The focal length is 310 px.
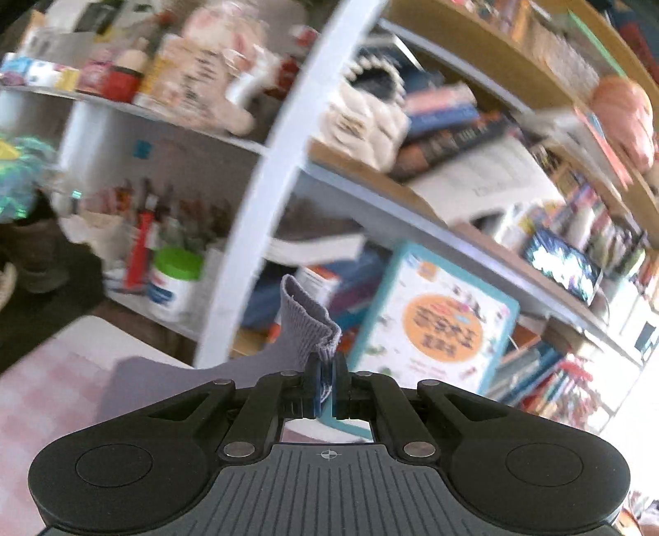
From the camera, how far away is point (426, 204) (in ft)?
1.15

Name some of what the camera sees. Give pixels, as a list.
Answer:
- ribbed lilac cuff (309, 325)

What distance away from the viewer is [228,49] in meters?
0.26

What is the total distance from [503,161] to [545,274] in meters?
0.21

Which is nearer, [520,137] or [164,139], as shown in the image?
[520,137]

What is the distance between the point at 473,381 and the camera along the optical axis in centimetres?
43.3

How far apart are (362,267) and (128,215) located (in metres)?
0.44

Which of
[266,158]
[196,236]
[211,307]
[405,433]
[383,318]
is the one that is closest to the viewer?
[405,433]

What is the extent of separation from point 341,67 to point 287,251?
0.779ft

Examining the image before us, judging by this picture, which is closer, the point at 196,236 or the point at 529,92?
the point at 529,92

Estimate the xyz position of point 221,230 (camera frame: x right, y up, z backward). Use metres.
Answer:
(-0.210, 0.104, -0.564)

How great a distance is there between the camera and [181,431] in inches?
2.33

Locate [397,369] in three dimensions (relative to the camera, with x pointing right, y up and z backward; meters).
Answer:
(0.094, -0.118, -0.415)

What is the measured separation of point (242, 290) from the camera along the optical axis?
361mm

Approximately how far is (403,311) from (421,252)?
0.09 metres

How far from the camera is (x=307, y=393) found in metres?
0.10

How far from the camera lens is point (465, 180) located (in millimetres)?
323

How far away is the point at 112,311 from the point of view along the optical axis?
39.9 cm
